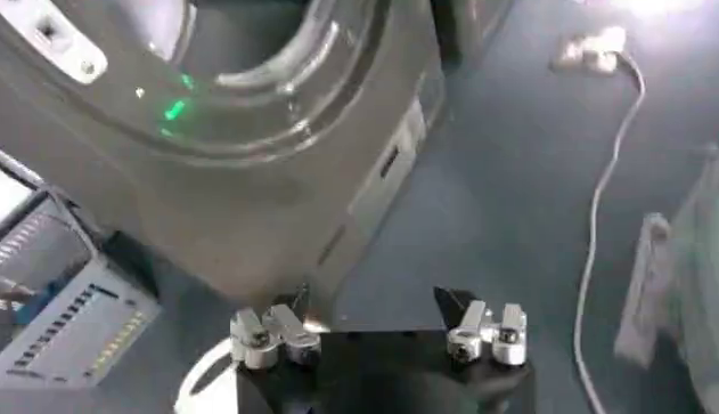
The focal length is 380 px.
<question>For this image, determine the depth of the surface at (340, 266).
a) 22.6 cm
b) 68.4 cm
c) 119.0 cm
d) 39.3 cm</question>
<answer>b</answer>
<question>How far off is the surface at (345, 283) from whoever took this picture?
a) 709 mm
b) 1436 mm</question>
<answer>a</answer>
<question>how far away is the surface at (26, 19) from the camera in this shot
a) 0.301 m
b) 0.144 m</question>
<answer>a</answer>
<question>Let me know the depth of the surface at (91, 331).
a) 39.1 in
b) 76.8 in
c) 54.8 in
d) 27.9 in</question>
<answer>d</answer>
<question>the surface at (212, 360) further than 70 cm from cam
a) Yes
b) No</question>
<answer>b</answer>
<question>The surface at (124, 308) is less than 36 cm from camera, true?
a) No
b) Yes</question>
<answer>a</answer>
